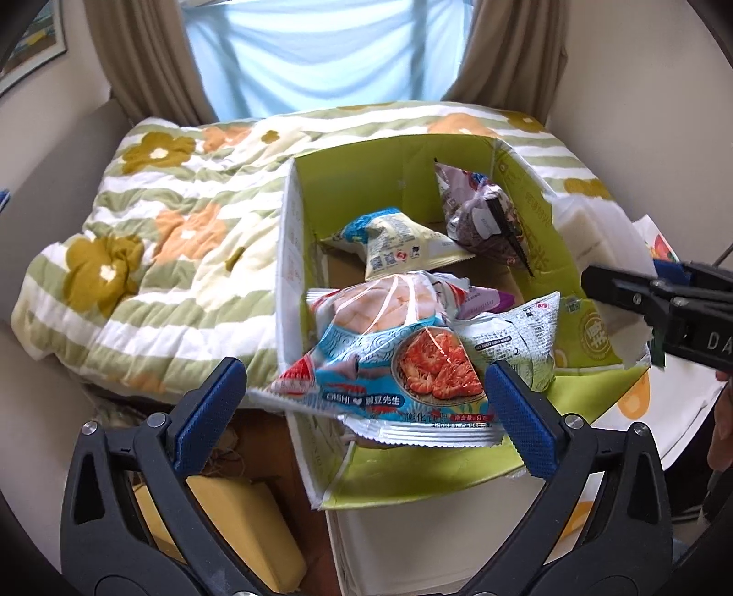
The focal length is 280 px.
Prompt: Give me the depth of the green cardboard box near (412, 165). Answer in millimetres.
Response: Its depth is about 313mm.

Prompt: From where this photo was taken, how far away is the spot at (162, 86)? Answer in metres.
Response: 0.690m, roughly.

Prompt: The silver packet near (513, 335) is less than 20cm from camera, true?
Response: Yes

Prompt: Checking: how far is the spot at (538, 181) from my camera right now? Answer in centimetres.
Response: Looks like 24.5cm.

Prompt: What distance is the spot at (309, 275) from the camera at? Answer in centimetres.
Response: It's about 25.8cm away.

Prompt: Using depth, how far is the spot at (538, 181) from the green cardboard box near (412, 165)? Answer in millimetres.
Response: It comes to 148mm.

